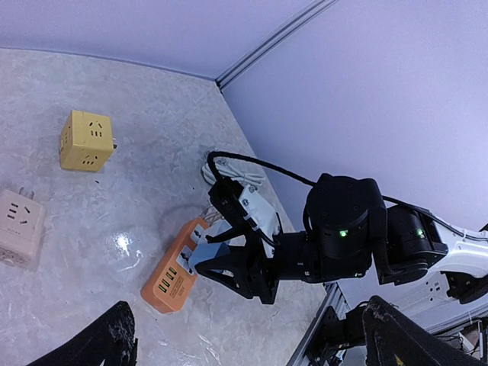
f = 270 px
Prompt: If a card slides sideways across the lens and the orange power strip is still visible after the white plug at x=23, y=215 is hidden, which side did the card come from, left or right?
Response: left

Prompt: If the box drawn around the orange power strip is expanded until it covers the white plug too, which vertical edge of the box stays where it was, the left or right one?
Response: right

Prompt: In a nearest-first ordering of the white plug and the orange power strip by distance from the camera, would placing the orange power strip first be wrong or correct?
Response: wrong

